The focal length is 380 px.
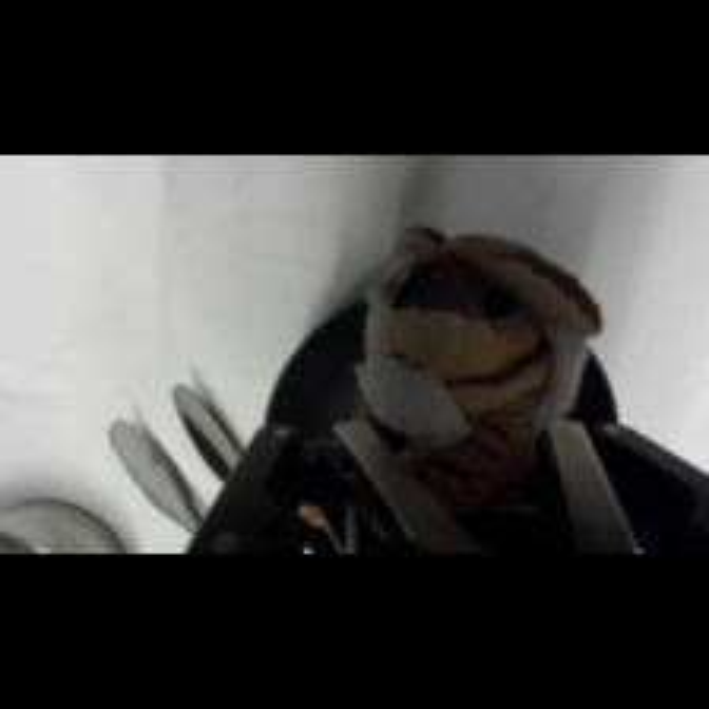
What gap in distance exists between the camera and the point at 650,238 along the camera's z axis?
8.62 inches

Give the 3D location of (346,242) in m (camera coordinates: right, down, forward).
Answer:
(-0.006, -0.070, 0.229)

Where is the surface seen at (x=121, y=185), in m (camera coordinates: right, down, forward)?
(-0.140, -0.104, 0.229)

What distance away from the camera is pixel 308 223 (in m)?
0.228

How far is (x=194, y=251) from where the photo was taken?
23.5 centimetres

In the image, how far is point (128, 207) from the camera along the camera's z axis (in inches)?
9.11

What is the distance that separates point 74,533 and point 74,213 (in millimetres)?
214

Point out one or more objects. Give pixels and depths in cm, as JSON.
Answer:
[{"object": "bowl", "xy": [318, 371], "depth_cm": 21.7}]

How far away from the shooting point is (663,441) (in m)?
0.245

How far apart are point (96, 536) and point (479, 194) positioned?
13.64 inches

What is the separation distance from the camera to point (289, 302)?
0.239m

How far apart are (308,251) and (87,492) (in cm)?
23.9

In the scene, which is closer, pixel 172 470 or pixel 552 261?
pixel 552 261

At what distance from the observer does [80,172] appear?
0.749 feet

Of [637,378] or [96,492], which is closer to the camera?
[637,378]

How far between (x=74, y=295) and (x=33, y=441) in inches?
4.49

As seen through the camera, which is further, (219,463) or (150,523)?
(150,523)

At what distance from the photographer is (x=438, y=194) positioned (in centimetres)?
22.0
